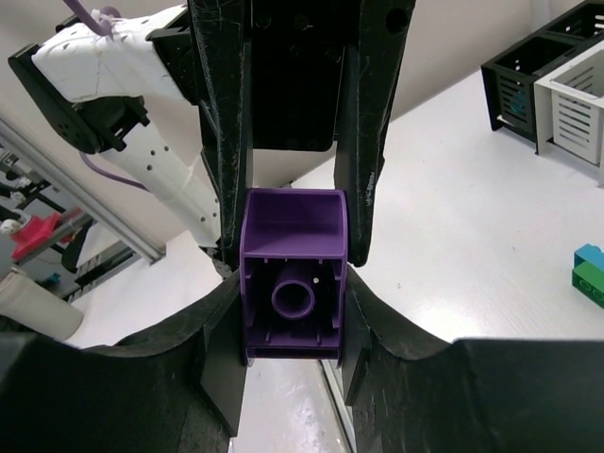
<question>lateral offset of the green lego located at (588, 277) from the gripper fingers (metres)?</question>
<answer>Right: 0.31 m</answer>
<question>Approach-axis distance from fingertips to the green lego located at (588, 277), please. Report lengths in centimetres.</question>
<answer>13 cm</answer>
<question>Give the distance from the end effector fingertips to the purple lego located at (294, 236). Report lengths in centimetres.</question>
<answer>3 cm</answer>
